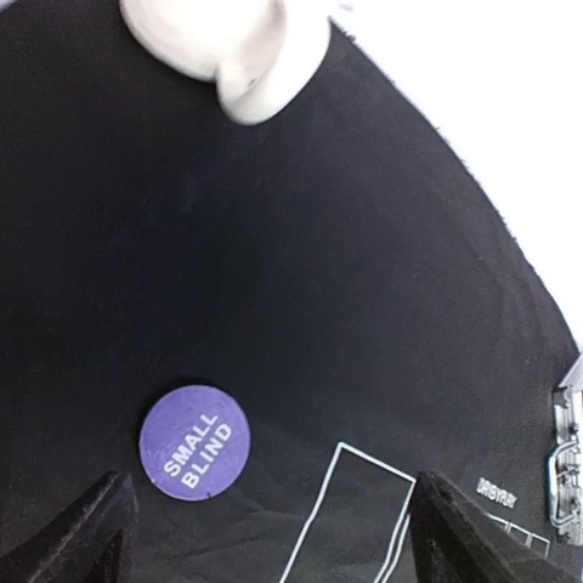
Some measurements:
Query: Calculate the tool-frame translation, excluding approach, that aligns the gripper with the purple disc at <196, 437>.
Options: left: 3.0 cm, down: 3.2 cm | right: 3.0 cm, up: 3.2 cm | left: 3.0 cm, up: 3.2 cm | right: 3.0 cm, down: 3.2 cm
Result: left: 3.0 cm, down: 3.2 cm
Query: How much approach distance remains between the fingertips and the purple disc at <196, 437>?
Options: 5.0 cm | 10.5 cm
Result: 5.0 cm
